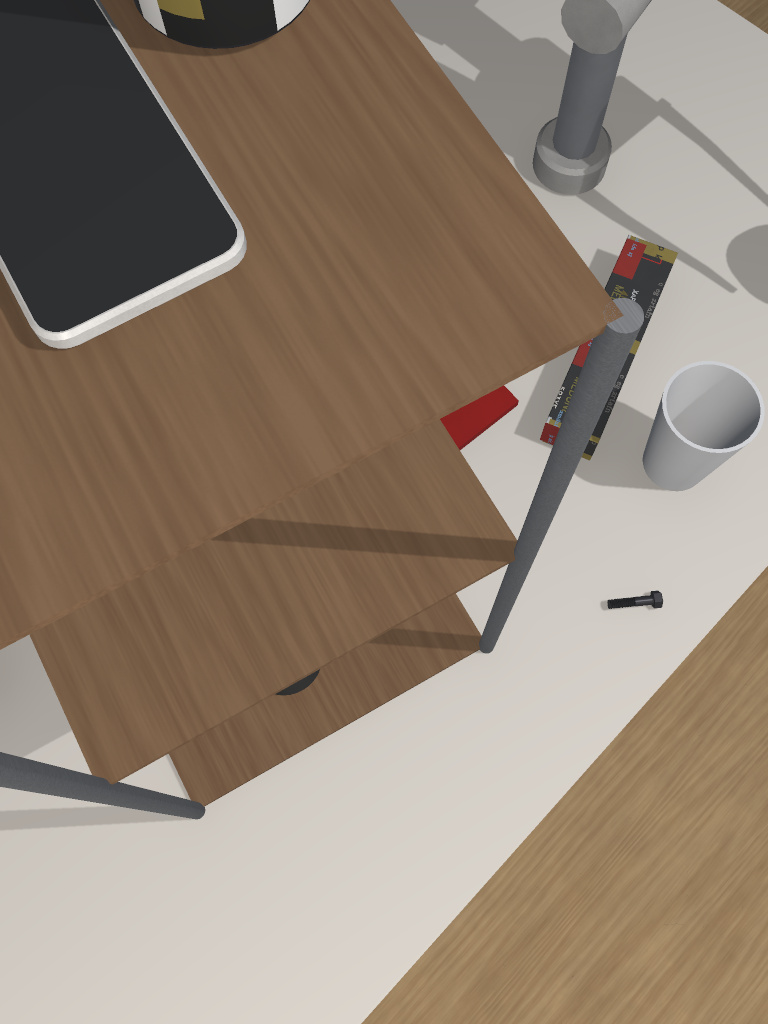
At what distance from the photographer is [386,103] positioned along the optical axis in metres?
0.329

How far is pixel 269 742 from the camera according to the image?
75.1cm

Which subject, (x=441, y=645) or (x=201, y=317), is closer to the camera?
(x=201, y=317)

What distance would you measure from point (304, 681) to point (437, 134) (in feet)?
1.621

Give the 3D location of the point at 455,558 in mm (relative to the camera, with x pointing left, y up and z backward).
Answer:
(-39, -26, -537)

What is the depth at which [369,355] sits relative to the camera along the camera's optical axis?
0.975ft

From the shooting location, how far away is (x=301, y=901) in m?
0.718

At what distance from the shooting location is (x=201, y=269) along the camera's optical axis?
0.300m

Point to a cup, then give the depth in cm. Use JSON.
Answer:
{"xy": [705, 420], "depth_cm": 79.8}

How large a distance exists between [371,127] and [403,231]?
42mm

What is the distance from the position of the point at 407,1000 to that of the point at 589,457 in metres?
1.103

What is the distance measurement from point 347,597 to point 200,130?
0.890 ft

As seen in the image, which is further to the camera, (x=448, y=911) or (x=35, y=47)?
(x=448, y=911)

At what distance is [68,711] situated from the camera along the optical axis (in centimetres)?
51.2

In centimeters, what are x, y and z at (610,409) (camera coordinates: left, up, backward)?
(-18.6, 8.4, -80.3)

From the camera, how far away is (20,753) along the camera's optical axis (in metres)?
0.756

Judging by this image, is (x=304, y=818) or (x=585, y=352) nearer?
(x=304, y=818)

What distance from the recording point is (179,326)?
0.989ft
